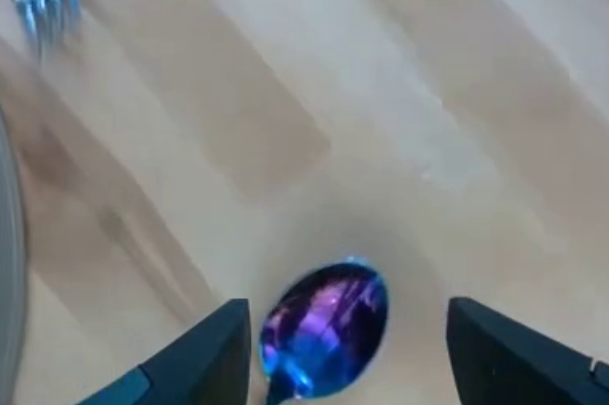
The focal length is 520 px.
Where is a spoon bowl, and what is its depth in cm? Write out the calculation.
Position in the image: (323, 329)
Opposite edges: (270, 312), (329, 394)
Size in the image = √((329 − 270)² + (394 − 312)²) = 101 px
Actual size ≈ 3.8 cm
Depth = focal length × actual size ÷ size in the image = 520 × 3.8 ÷ 101 = 19.6 cm
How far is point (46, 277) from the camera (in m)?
0.219
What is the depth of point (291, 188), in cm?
21.0
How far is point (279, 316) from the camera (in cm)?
18.7
